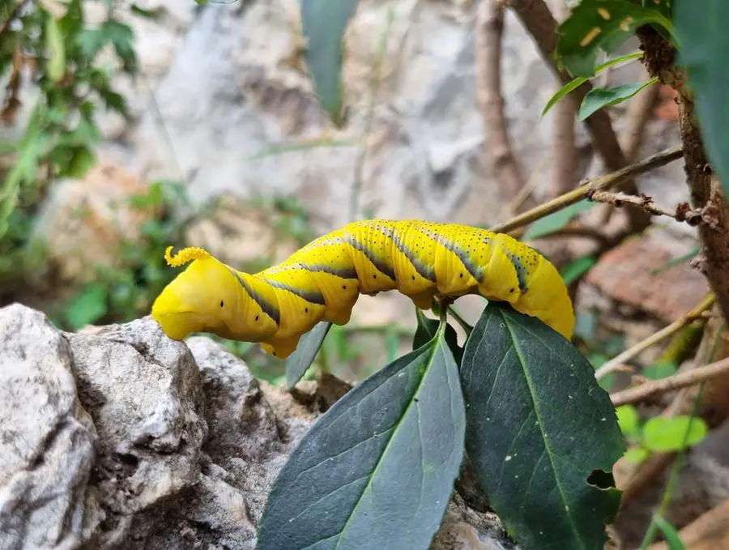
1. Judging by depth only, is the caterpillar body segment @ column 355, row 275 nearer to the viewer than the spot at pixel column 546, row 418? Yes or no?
No
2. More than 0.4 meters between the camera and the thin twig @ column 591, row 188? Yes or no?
No
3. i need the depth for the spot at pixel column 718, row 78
Around 15.8 centimeters
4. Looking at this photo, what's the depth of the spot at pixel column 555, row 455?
Around 21.2 centimeters
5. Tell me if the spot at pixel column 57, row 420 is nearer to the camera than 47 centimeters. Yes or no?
Yes
